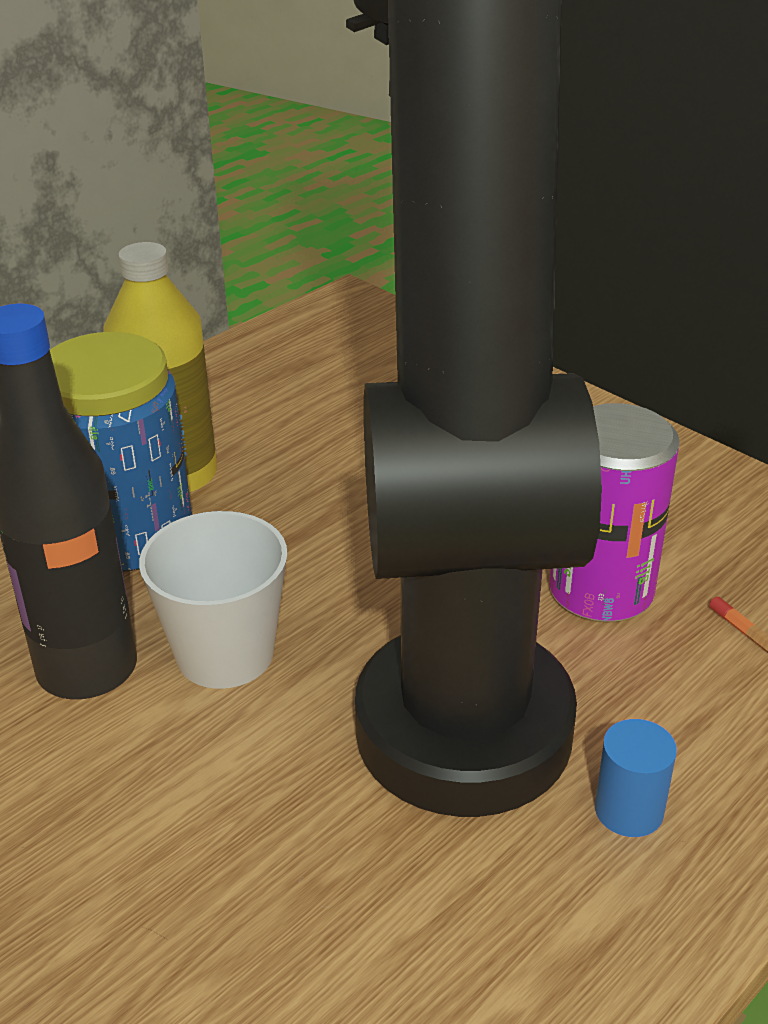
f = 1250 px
> From the camera's point of view, how much farther is the spot at (257, 98) than the can located at (625, 517)? (Unit: centimetres)
287.7 cm
> Can you estimate how far the spot at (640, 259) is from the bottle located at (57, 524)? (Unit: centimetres)
81.2 cm
> How far is the cup located at (215, 573) from where the picture was taken? (Unit: centimetres)
75.0 cm
> I want to know how far the jar located at (128, 430) is from the camera. (Unit: centimetres)
74.1 cm
> how about the spot at (388, 209), is it farther than 480 cm from the camera
No
> Tell me the distance from the viewpoint to the bottle located at (57, 524). (Unit: centimetres)
64.3 cm
